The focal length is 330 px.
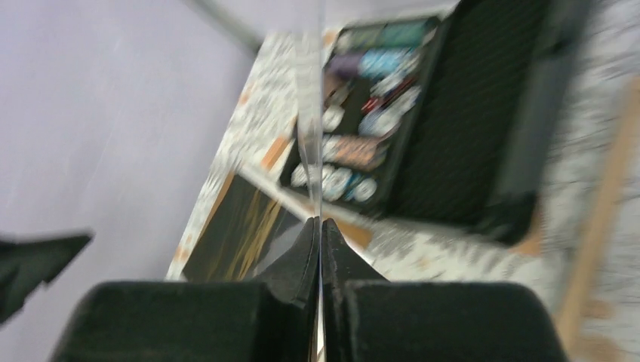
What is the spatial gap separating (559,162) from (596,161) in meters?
0.03

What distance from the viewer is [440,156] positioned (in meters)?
0.38

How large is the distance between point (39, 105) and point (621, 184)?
88.1cm

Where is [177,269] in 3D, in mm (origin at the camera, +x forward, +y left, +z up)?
(748, 335, -196)

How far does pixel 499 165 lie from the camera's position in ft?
0.86

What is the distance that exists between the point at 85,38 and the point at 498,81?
0.72 meters

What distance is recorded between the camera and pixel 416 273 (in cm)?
43.7

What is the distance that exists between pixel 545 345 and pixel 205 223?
77.1 centimetres

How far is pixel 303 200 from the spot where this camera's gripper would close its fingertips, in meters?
0.44

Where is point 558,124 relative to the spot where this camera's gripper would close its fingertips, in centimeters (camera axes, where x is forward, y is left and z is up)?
(10.4, -18.5, 6.6)

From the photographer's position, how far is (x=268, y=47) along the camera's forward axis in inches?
33.13

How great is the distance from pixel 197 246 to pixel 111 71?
408mm

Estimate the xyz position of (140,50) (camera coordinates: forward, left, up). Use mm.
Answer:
(698, 394, 291)

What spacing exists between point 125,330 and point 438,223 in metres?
0.30

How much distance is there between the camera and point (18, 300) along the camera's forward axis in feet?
0.96

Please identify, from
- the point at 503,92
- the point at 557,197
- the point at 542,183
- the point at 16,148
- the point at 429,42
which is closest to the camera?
the point at 542,183

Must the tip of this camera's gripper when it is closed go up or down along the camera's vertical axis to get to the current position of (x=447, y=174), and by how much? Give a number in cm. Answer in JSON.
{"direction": "up", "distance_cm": 2.9}

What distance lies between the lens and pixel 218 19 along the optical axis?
0.81 m

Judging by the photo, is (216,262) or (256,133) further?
(256,133)

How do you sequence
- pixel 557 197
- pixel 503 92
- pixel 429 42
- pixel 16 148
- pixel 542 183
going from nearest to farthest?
pixel 542 183, pixel 503 92, pixel 557 197, pixel 429 42, pixel 16 148

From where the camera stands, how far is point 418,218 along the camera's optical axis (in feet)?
1.16

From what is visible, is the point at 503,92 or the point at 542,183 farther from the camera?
the point at 503,92

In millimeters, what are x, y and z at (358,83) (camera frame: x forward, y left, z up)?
(536, -58, 167)

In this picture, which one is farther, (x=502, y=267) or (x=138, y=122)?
(x=138, y=122)

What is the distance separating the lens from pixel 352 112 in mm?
528

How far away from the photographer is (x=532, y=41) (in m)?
0.28

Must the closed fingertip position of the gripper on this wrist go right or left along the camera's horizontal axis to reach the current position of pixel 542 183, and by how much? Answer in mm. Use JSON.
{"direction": "right", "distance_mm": 166}
